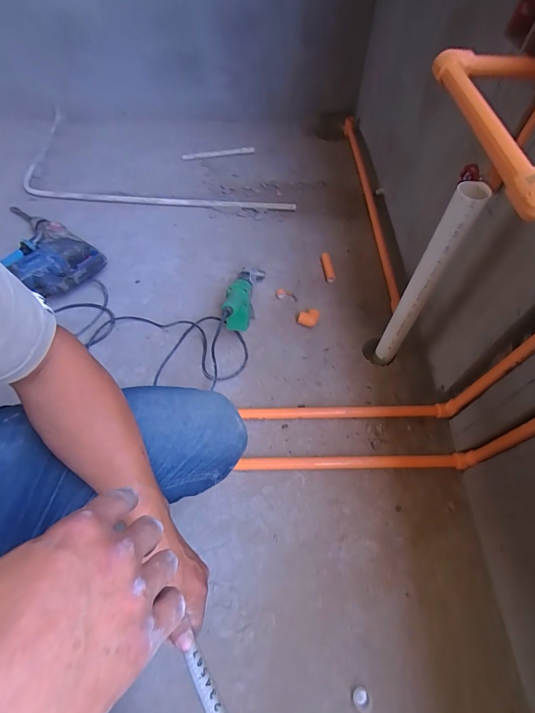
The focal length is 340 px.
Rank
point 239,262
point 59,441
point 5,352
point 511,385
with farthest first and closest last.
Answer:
point 239,262
point 511,385
point 59,441
point 5,352

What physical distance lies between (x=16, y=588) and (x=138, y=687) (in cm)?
61.1

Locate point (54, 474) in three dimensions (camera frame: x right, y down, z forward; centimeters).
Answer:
(-25.8, 14.2, 41.5)

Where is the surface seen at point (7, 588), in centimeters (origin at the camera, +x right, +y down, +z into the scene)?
(-12.1, 10.9, 16.1)

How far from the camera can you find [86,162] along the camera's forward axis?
1.459m

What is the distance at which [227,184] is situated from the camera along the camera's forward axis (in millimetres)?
1362

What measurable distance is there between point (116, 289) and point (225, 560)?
0.808 meters

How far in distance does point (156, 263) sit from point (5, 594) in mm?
1071

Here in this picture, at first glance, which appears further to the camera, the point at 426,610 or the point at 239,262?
the point at 239,262

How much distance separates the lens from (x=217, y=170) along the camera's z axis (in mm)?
1376

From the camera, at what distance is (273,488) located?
2.409 feet

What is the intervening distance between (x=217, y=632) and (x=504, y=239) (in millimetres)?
884

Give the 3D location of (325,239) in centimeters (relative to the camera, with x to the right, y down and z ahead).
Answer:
(19.4, -38.9, 114.1)

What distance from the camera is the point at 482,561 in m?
0.666

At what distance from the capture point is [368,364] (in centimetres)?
90.0

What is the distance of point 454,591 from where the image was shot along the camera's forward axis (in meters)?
0.637

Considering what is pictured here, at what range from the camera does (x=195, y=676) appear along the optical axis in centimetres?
34.7

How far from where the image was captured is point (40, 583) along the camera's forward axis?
0.164 meters

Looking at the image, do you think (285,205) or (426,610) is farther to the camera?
(285,205)

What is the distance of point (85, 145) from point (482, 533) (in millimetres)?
1932

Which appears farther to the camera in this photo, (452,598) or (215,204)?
(215,204)

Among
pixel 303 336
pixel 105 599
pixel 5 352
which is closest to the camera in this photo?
pixel 105 599

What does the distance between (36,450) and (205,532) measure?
38.8 centimetres
